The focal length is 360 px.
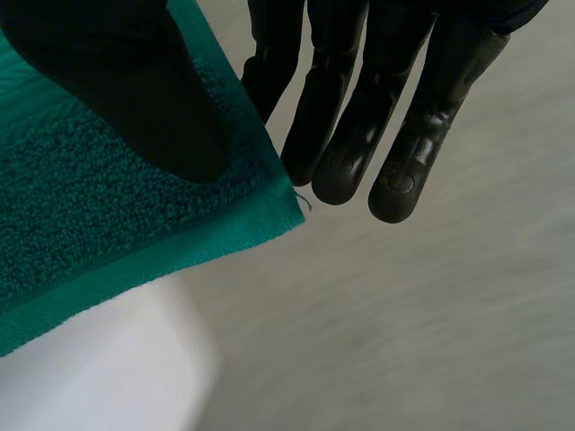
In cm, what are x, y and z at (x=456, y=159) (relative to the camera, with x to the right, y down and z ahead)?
(26.6, -8.2, 54.3)

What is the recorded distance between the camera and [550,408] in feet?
1.972

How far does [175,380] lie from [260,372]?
0.177 metres

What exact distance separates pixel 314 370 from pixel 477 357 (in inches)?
11.04

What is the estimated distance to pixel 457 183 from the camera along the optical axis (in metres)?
0.550

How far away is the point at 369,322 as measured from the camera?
0.606m

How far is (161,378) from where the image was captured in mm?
492

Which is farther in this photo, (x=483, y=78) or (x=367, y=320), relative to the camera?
(x=367, y=320)

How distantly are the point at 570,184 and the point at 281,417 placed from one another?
0.626 m

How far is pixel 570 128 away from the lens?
1.706ft

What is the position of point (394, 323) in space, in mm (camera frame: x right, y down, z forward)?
(188, 189, 601)

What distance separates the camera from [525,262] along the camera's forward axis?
561 millimetres

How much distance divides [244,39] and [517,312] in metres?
0.621

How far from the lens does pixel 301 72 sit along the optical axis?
542 mm

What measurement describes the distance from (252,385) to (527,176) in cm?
58.4

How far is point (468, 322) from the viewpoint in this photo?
1.930 feet

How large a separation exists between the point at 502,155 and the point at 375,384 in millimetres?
438

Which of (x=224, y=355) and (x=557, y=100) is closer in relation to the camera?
(x=557, y=100)

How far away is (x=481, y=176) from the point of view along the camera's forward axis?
1.787ft

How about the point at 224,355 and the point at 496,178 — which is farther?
the point at 224,355

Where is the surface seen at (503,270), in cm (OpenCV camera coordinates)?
(35.4, 9.4, 56.7)
